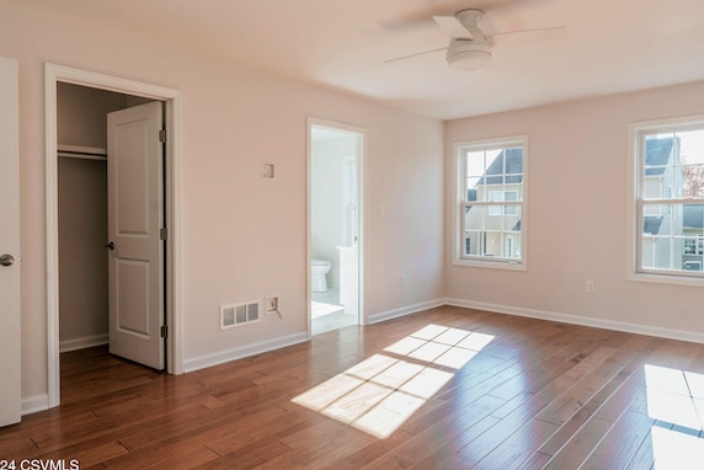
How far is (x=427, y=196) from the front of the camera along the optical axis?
240 inches

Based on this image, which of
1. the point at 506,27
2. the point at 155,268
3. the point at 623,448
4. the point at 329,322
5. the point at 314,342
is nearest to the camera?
the point at 623,448

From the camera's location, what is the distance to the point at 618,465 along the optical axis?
229 cm

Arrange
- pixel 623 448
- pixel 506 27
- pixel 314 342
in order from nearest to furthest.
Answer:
pixel 623 448, pixel 506 27, pixel 314 342

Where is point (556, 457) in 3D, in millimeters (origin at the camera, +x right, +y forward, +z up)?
(1044, 2376, -1130)

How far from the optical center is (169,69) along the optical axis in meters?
3.57

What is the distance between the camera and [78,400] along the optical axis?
3153mm

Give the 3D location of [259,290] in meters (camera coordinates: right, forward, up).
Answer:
(-0.83, 4.22, -0.50)

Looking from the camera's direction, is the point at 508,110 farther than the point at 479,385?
Yes

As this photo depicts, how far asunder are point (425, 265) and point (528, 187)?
1.59m

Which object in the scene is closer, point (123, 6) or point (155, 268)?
point (123, 6)

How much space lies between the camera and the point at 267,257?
428 cm

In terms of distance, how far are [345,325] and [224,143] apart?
240 cm

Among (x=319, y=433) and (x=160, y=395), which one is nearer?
(x=319, y=433)

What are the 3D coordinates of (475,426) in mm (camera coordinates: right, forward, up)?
(722, 2732, -1115)

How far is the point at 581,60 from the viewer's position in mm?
3795

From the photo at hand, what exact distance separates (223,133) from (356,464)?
9.01ft

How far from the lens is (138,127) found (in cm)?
382

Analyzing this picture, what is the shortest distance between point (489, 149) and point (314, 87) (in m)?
2.60

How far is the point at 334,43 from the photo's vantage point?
11.3 ft

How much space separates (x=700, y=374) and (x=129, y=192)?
4.77 m

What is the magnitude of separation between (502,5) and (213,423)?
3.04m

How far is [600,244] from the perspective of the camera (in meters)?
5.02
